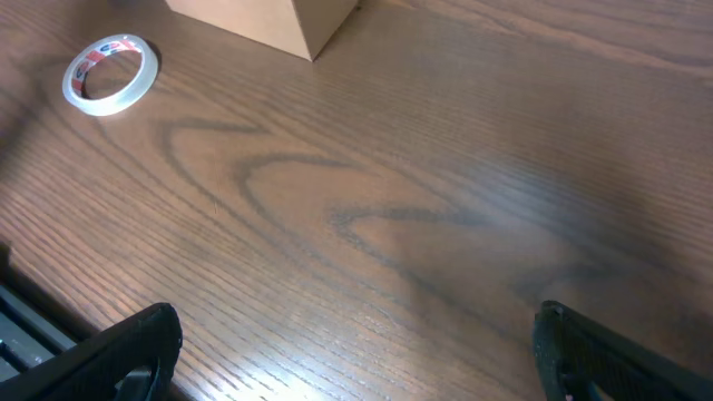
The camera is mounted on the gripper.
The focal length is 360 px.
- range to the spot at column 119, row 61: 37.6 centimetres
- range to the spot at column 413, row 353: 23.4 centimetres
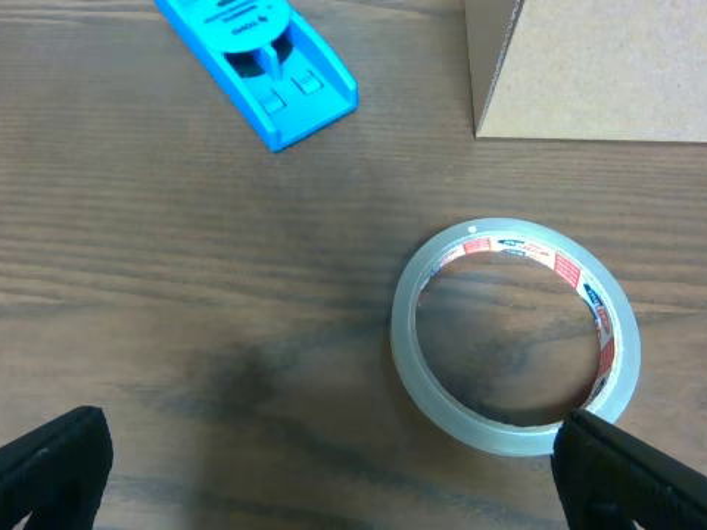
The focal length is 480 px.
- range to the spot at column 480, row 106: 22.6 centimetres
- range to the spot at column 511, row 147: 23.6 centimetres
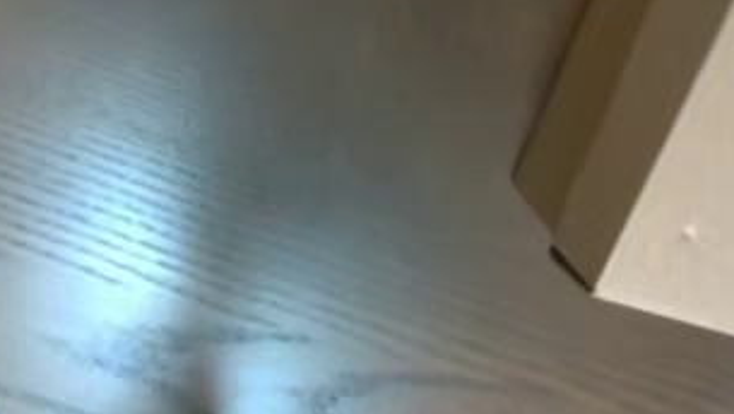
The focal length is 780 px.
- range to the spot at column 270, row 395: 38.2 centimetres
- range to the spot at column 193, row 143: 32.9 centimetres
